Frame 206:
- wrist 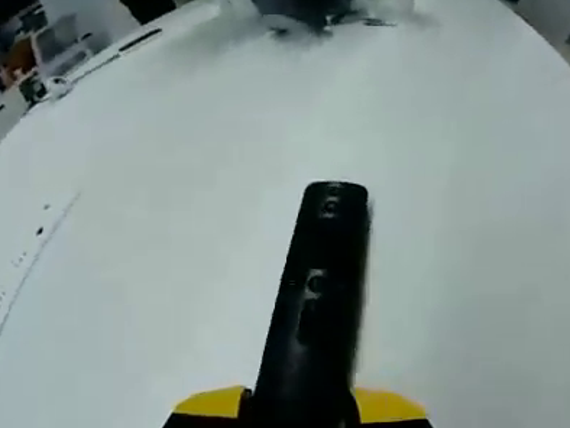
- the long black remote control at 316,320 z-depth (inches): 5
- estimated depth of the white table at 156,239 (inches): 8
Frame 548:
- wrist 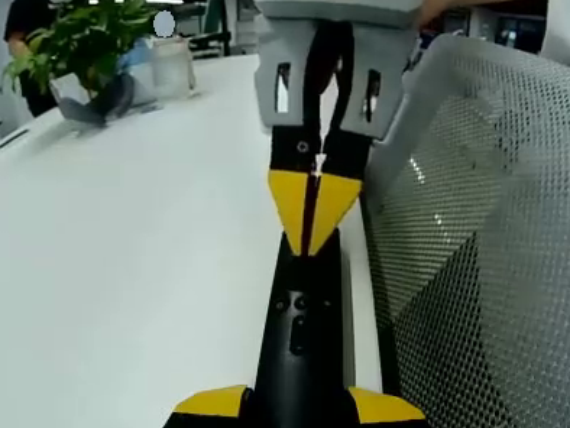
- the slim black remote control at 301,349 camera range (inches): 4
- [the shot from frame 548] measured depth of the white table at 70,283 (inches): 7
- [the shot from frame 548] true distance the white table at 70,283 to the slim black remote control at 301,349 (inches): 7
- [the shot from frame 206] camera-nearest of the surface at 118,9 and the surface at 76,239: surface at 76,239
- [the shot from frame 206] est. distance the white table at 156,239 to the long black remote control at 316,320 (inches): 5
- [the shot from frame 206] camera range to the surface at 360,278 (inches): 6
